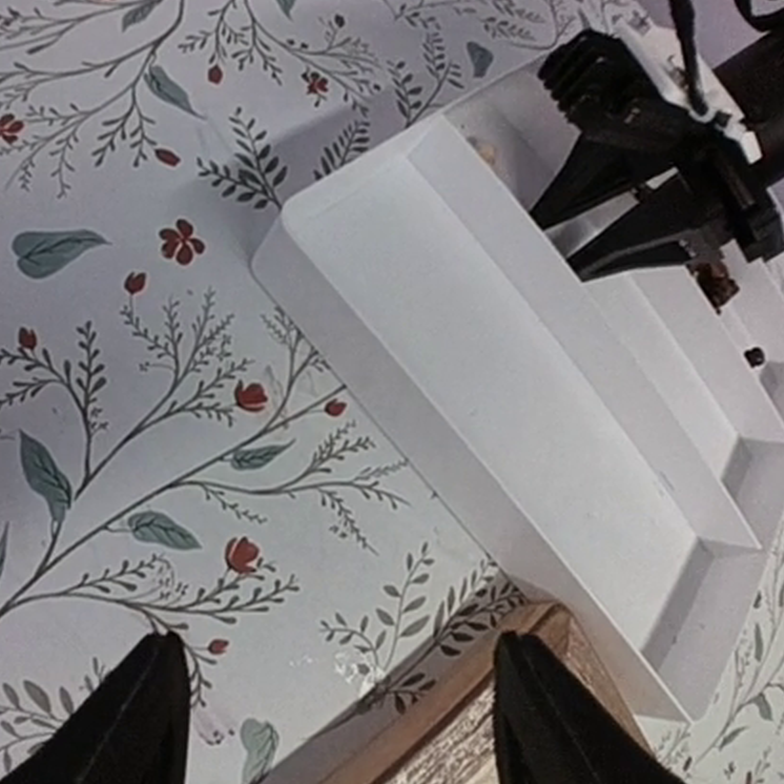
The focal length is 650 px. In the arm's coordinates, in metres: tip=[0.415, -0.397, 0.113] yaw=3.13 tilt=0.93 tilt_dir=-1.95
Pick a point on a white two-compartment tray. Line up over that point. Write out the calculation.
White two-compartment tray: at (622, 489)
Where the gripper would land: (192, 627)
Error right in the picture ≈ 0.192 m
Error up in the picture ≈ 0.052 m
Picture right, in the arm's axes = (cos(yaw), sin(yaw)) = (cos(3.13), sin(3.13)) = (-1.000, 0.012)
Picture up, in the arm's axes = (-sin(yaw), cos(yaw)) = (-0.012, -1.000)
Move = error right · picture right + error up · picture up = 0.192 · (-1.000, 0.012) + 0.052 · (-0.012, -1.000) = (-0.193, -0.050) m
Goal = tip + move = (0.415, -0.397) + (-0.193, -0.050) = (0.222, -0.447) m
Length of the move = √((-0.193)² + (-0.050)²) = 0.199 m
Lined up to begin with (within 0.02 m)? 0.199 ≥ 0.02, so no
